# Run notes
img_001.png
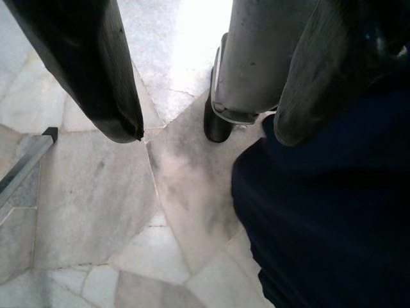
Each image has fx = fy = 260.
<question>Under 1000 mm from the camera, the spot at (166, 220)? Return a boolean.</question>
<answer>true</answer>
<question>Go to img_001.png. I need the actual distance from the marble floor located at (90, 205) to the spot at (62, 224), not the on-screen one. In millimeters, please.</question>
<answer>Around 90 mm, point to point.</answer>
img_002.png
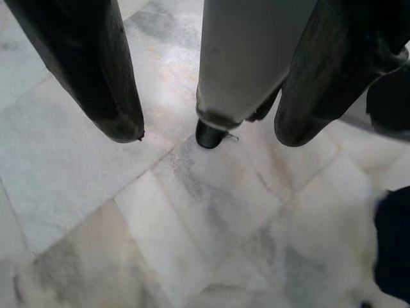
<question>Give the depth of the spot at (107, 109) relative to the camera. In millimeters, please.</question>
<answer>Estimated at 71 mm.</answer>
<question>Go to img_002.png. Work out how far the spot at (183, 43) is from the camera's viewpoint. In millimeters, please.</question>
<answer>Around 614 mm.</answer>
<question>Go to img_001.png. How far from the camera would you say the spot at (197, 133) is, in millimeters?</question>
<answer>The camera is 621 mm from the spot at (197, 133).</answer>
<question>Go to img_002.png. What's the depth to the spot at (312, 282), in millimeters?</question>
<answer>It's 627 mm away.</answer>
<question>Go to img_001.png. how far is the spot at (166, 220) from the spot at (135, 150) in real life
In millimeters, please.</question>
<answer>Around 185 mm, point to point.</answer>
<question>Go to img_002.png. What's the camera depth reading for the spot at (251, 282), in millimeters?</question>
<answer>622 mm or so.</answer>
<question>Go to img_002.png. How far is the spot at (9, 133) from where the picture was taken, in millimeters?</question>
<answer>The spot at (9, 133) sits about 606 mm away.</answer>
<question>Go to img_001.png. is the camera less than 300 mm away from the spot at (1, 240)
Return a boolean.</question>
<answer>false</answer>
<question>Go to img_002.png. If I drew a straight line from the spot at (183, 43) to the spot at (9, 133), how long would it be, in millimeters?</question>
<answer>Best guess: 460 mm.</answer>
